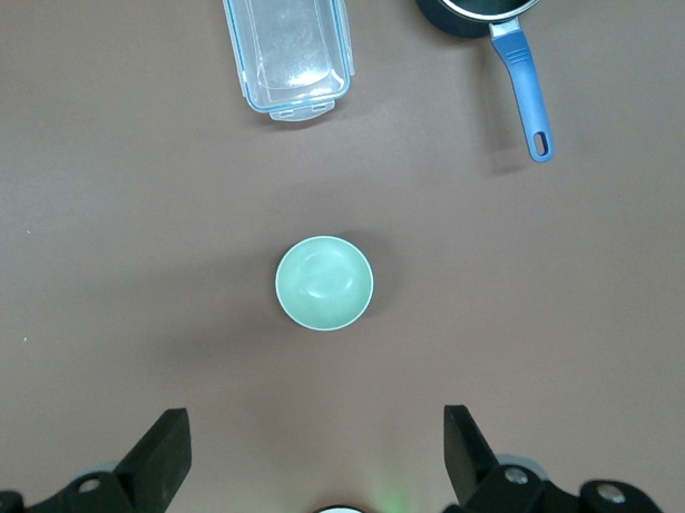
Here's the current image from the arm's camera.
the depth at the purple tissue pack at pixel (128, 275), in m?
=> not in the image
Distance of the green bowl at pixel (324, 283) from the lens, in m?
=> 0.632
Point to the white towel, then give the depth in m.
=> not in the image
